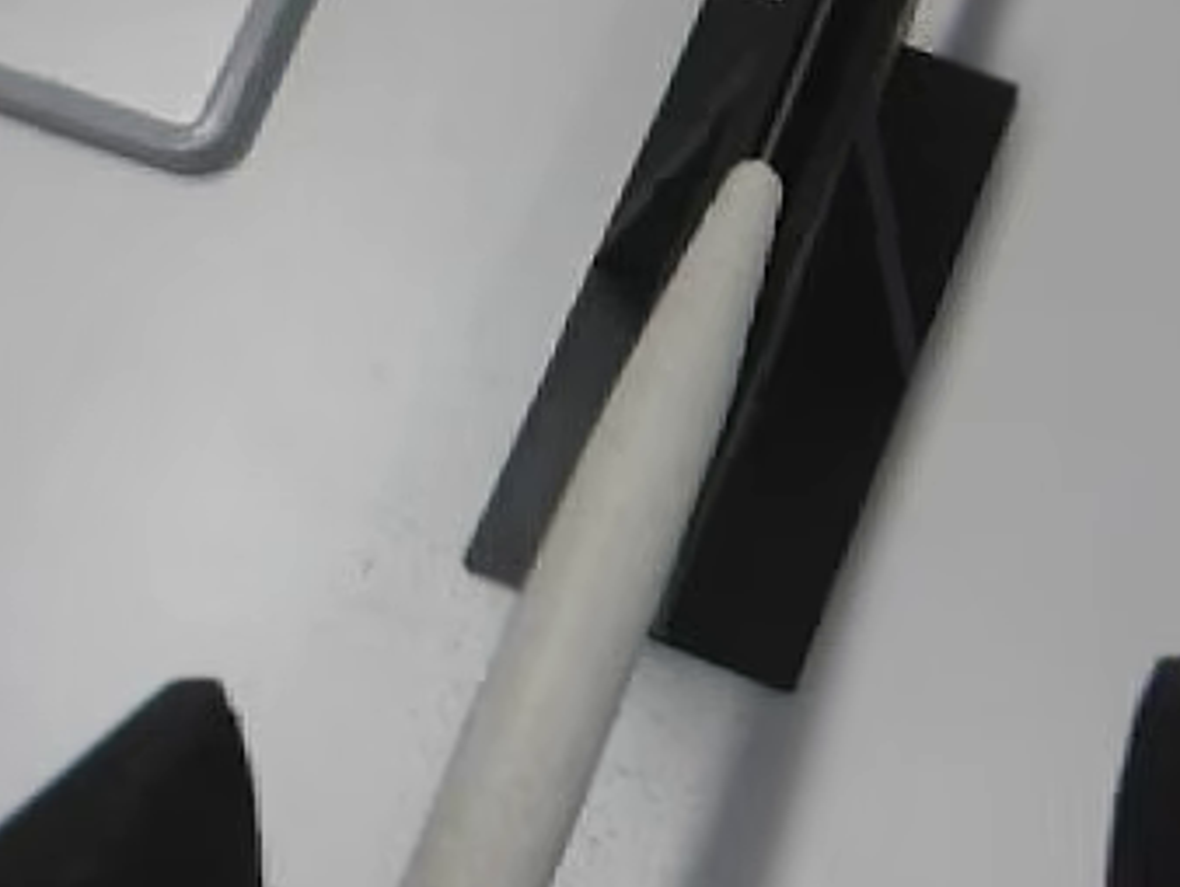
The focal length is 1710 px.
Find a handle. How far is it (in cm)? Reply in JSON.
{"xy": [493, 836], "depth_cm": 22.1}
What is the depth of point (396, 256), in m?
0.398
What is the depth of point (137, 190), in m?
0.398
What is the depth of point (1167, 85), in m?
0.413
